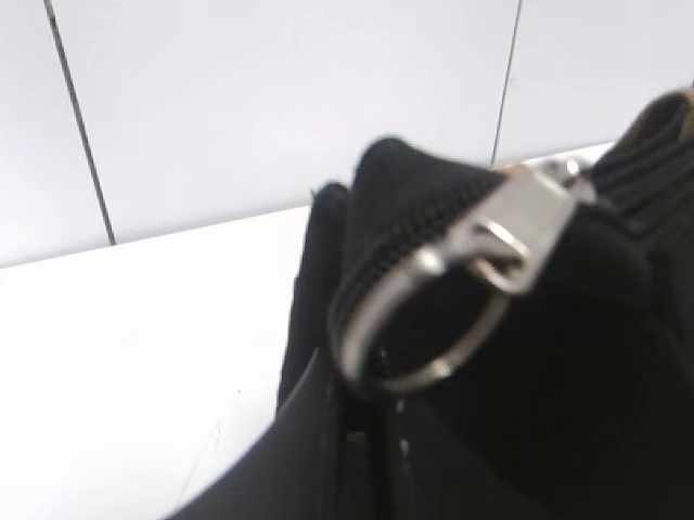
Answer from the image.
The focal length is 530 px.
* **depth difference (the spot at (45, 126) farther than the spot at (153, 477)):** 13 centimetres
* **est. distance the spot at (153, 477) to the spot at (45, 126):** 28 centimetres
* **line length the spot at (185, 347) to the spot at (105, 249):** 16 centimetres
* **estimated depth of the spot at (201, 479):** 28 centimetres
